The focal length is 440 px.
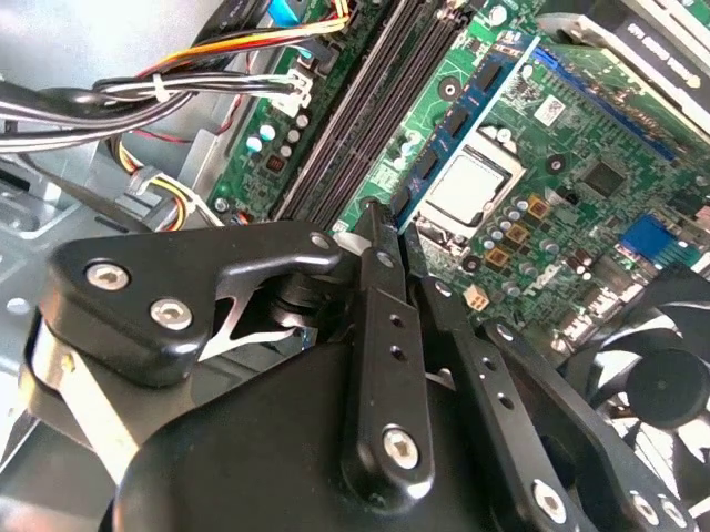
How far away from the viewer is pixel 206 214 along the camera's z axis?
242 millimetres

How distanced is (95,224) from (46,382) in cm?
12.5

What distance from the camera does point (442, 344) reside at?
0.343ft

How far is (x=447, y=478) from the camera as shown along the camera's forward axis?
0.072 meters

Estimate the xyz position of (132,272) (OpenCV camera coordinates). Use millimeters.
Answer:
(-39, 2, 78)

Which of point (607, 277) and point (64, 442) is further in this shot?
point (607, 277)

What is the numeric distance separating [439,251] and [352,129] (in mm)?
91

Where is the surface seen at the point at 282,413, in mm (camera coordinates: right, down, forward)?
(-11, 24, 71)

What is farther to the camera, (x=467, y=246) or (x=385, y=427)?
(x=467, y=246)

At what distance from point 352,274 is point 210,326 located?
5.3cm

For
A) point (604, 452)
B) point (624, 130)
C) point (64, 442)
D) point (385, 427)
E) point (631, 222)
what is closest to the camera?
point (385, 427)

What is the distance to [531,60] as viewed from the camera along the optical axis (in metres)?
0.217

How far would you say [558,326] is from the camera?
0.973 ft

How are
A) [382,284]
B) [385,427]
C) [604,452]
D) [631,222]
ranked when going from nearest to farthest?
[385,427] → [604,452] → [382,284] → [631,222]

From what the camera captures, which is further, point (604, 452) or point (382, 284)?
point (382, 284)

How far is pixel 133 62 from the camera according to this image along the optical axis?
228 mm

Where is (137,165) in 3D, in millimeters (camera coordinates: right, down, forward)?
(-109, -49, 220)

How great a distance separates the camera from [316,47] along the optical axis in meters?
0.181

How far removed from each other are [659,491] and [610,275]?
216 mm

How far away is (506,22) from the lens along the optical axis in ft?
0.682

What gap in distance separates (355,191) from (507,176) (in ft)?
0.276

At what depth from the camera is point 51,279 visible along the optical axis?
71 mm

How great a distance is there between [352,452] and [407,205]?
0.371 feet
